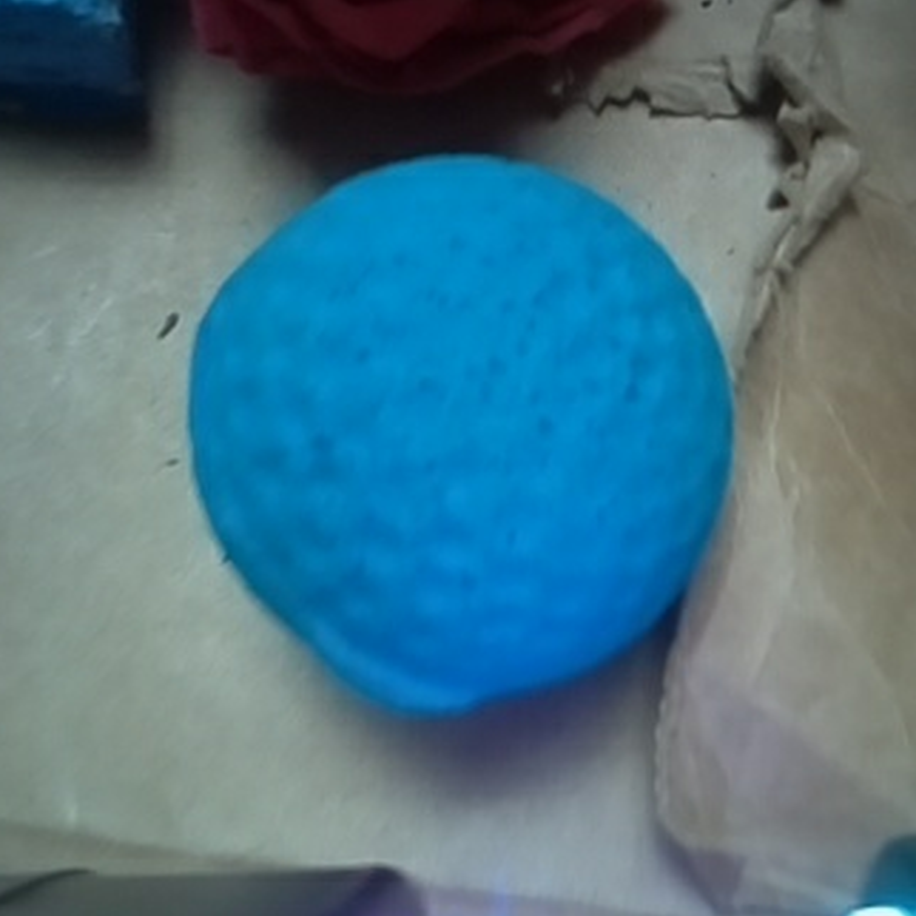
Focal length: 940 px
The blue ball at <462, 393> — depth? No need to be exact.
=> 6 centimeters.
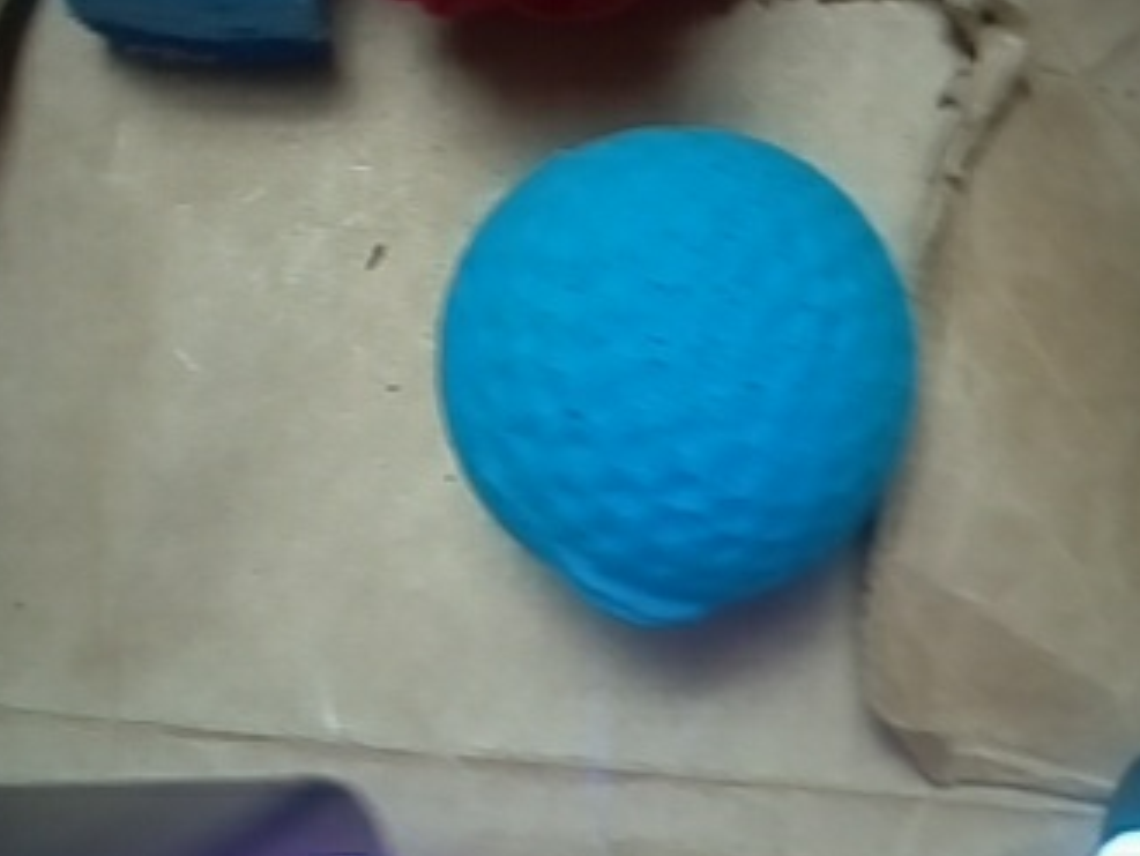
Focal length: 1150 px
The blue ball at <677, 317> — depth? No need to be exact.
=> 8 centimeters.
